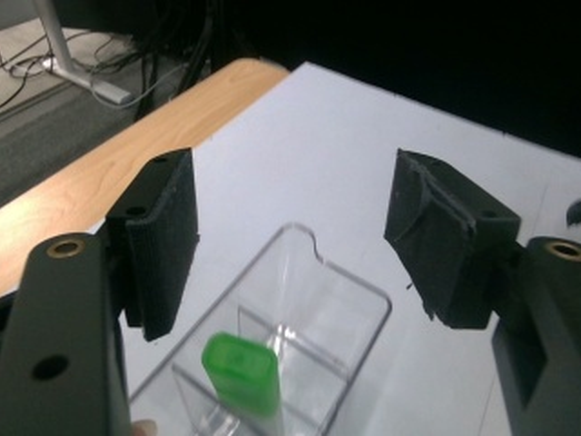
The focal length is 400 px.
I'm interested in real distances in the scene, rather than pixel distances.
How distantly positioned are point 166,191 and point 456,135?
0.419 metres

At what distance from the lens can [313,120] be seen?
43.3 centimetres

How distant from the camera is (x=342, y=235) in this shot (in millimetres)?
326

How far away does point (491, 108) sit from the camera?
3.382 ft

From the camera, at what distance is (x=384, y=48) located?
110.5 cm

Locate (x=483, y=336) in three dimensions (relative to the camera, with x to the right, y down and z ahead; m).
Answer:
(0.132, 0.082, 0.277)

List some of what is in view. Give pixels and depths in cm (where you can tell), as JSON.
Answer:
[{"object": "clear divided box", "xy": [280, 336]}, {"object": "green tube", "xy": [244, 371], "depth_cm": 12.8}]

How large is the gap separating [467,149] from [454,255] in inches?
14.77

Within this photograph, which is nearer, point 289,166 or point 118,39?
point 289,166

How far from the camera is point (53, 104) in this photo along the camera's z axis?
1528mm

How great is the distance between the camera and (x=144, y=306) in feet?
0.277

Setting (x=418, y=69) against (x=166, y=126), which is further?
(x=418, y=69)

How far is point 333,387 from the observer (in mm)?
238

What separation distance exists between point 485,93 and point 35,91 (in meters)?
1.673

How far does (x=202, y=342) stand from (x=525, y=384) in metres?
0.113

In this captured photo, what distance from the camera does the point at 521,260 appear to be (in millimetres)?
82

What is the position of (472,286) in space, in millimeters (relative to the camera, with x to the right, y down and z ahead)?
(40, 15, 88)

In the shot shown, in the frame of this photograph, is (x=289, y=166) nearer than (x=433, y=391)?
No
